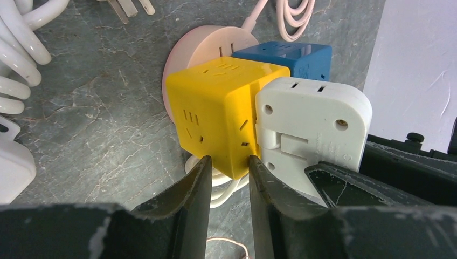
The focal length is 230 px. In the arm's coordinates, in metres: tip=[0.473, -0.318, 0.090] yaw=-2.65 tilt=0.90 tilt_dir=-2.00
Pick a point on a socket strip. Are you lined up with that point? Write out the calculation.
Socket strip: at (314, 113)
Going straight down, the gripper lands at: (229, 159)
Gap right in the picture ≈ 0.013 m
Gap up in the picture ≈ 0.039 m
Picture right, in the arm's axes = (cos(yaw), sin(yaw)) = (cos(-2.65), sin(-2.65)) = (-0.882, -0.472)
Picture up, in the arm's axes = (-sin(yaw), cos(yaw)) = (0.472, -0.882)
Move = gap right × picture right + gap up × picture up = 0.013 × (-0.882, -0.472) + 0.039 × (0.472, -0.882) = (0.007, -0.041) m
Goal = tip + move = (0.473, -0.318) + (0.007, -0.041) = (0.480, -0.359) m
Distance to move = √(0.007² + (-0.041)²) = 0.042 m
Lined up (within 0.02 m)? 0.042 ≥ 0.02, so no
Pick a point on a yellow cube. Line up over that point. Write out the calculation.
Yellow cube: at (213, 89)
Going straight down, the gripper lands at: (229, 159)
Gap right in the picture ≈ -0.010 m
Gap up in the picture ≈ 0.047 m
Picture right, in the arm's axes = (cos(yaw), sin(yaw)) = (cos(-2.65), sin(-2.65)) = (-0.882, -0.472)
Picture up, in the arm's axes = (-sin(yaw), cos(yaw)) = (0.472, -0.882)
Move = gap right × picture right + gap up × picture up = -0.010 × (-0.882, -0.472) + 0.047 × (0.472, -0.882) = (0.031, -0.037) m
Goal = tip + move = (0.473, -0.318) + (0.031, -0.037) = (0.504, -0.355) m
Distance to move = √(0.031² + (-0.037)²) = 0.048 m
Lined up already (within 0.02 m)? 0.048 ≥ 0.02, so no
